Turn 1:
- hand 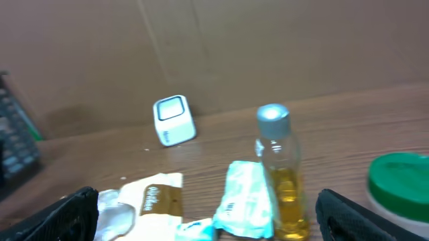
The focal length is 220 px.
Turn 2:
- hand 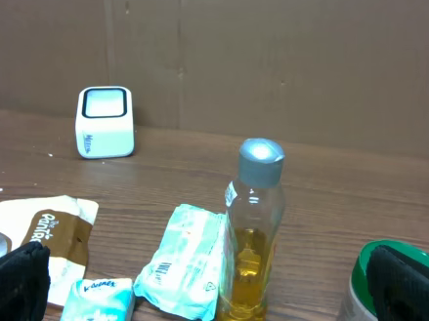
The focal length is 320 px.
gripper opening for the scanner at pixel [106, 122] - 9 cm
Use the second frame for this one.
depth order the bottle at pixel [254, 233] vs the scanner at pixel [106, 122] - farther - the scanner
